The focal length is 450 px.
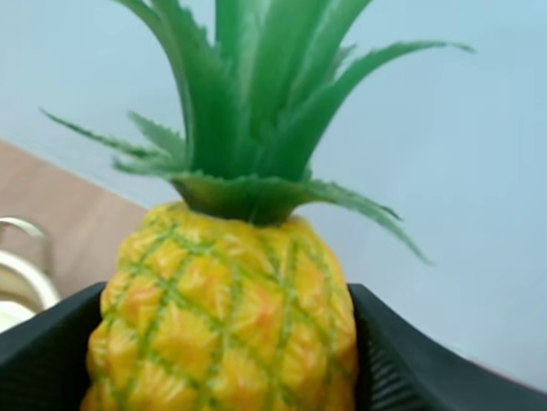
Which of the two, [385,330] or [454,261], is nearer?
[385,330]

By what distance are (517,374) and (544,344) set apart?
81 mm

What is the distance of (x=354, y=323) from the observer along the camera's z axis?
0.102 meters

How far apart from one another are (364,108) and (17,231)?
1.210ft

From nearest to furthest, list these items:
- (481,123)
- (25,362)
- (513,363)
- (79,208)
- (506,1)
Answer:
(25,362) < (506,1) < (481,123) < (513,363) < (79,208)

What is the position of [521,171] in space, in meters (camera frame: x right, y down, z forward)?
(0.139, -0.019, 0.245)

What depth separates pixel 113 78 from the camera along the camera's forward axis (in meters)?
0.328

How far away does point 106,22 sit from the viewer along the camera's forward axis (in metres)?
0.284

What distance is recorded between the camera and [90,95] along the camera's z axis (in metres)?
0.358

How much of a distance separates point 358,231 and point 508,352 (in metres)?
0.199

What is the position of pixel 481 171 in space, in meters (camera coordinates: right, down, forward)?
(0.122, -0.020, 0.257)

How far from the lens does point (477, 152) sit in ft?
0.811

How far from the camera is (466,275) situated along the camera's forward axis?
34.6 cm

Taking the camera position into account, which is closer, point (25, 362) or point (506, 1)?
point (25, 362)

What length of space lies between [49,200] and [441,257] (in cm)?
38.6

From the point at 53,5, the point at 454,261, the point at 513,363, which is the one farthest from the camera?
the point at 513,363

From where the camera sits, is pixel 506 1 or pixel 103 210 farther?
pixel 103 210

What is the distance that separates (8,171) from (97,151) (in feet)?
0.402

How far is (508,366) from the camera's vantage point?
17.21 inches

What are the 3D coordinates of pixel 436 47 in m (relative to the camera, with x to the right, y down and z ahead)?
(0.078, -0.076, 0.208)

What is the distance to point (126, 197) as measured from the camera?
1.581 feet

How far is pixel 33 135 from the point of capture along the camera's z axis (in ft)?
1.506
